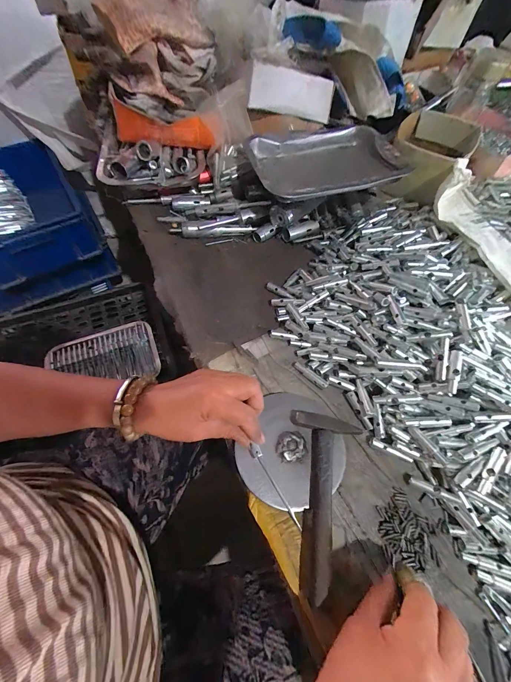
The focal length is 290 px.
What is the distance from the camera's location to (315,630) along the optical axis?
25.7cm

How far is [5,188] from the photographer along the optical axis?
34.52 inches

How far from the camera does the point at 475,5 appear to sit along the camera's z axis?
0.693m

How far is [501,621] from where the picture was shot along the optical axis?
0.278 m

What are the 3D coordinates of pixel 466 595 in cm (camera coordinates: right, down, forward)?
(21.1, 25.5, 28.8)

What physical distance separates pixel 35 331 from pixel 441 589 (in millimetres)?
986

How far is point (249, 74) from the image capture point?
45.6 cm

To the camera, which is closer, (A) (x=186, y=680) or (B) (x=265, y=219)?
(A) (x=186, y=680)

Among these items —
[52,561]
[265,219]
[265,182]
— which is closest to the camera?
[52,561]

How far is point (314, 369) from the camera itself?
1.281 ft

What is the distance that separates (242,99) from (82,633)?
694mm

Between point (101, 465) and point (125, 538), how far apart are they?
119 millimetres

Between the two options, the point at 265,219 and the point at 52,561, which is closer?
the point at 52,561

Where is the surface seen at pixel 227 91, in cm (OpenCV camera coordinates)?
(-4.5, -39.8, 45.9)

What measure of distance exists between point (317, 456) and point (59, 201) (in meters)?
1.177

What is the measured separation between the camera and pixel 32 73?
799 millimetres

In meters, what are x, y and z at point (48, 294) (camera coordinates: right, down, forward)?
(-0.668, -0.150, 0.925)

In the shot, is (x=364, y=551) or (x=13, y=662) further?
(x=364, y=551)

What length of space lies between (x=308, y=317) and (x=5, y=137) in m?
1.076

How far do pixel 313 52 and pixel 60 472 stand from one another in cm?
78.6

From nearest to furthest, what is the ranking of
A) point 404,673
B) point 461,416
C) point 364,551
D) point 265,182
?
point 404,673, point 364,551, point 461,416, point 265,182

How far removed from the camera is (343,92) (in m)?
0.546

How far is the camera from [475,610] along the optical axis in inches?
11.14
